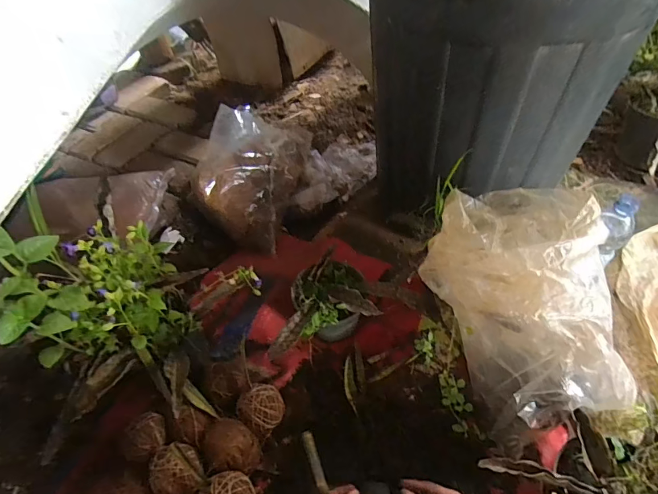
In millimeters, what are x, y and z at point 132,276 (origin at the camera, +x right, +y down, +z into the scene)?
(-318, 48, 658)

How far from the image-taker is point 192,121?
4.162 ft

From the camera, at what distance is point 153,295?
0.586 meters

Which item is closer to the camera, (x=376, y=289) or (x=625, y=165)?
(x=376, y=289)

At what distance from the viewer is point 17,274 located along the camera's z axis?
0.522m

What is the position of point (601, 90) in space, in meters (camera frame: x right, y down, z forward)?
(0.406, -0.234, 0.605)

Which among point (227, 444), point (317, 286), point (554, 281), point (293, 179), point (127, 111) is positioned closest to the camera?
point (554, 281)

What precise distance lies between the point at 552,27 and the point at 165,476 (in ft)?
2.562

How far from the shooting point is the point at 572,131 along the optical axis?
654mm

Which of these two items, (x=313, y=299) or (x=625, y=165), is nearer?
(x=313, y=299)

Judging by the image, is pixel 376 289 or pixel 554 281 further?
pixel 376 289

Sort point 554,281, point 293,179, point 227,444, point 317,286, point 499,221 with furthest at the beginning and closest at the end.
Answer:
point 293,179
point 317,286
point 499,221
point 227,444
point 554,281

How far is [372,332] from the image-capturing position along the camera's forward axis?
0.766 metres

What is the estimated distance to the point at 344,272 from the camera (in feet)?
2.441

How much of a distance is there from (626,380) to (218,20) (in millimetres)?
1444

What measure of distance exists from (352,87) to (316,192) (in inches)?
23.81

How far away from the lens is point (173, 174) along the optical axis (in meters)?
1.018

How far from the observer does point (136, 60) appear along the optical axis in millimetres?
1517

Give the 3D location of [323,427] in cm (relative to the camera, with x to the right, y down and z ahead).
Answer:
(-1.0, 29.1, 65.5)

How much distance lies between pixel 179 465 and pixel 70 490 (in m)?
0.220

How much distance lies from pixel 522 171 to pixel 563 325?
29.6 cm

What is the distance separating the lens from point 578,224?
0.538m

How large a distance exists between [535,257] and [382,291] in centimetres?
27.7
